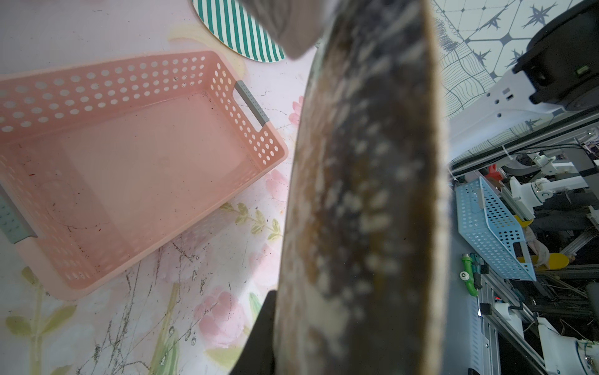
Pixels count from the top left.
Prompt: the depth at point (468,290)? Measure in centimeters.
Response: 59.3 cm

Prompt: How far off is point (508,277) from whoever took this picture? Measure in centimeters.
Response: 69.6 cm

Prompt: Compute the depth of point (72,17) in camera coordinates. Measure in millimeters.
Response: 331 mm

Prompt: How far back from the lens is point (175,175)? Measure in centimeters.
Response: 32.4 cm

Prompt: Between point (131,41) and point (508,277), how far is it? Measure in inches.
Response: 45.9 in

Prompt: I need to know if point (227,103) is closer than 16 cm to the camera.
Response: No

